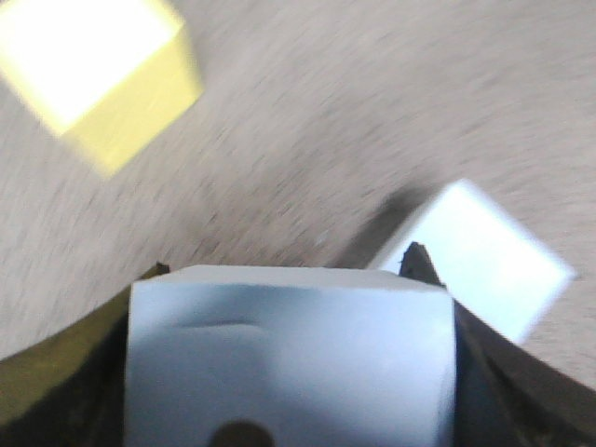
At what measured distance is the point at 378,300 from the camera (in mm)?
82

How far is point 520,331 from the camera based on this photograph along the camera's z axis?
6.87 inches

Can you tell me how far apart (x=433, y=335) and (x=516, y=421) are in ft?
0.058

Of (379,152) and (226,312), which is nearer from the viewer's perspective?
(226,312)

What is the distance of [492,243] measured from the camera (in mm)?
181

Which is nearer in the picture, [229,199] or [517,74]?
[229,199]

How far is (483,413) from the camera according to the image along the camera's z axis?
3.03 inches

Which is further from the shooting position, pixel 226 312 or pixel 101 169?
pixel 101 169

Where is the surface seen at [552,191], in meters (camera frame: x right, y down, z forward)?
(0.140, -0.006, 0.253)

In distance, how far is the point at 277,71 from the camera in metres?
0.262

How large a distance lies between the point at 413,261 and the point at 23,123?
0.740ft

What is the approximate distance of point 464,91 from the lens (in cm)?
26.5

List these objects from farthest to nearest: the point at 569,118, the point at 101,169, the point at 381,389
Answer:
the point at 569,118
the point at 101,169
the point at 381,389

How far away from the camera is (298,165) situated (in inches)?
9.82

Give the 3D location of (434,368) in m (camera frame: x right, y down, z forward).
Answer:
(0.024, 0.029, 0.082)

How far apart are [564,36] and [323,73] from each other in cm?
14.8

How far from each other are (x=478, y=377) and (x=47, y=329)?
8.42 inches

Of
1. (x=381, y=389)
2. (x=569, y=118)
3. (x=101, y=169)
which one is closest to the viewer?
(x=381, y=389)

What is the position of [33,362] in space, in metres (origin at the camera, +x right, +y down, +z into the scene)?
(-0.041, 0.024, 0.070)

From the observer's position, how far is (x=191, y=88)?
243mm

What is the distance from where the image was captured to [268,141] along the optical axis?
9.93 inches

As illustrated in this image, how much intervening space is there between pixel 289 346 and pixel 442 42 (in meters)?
0.241

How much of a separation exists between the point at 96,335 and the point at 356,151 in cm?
19.2
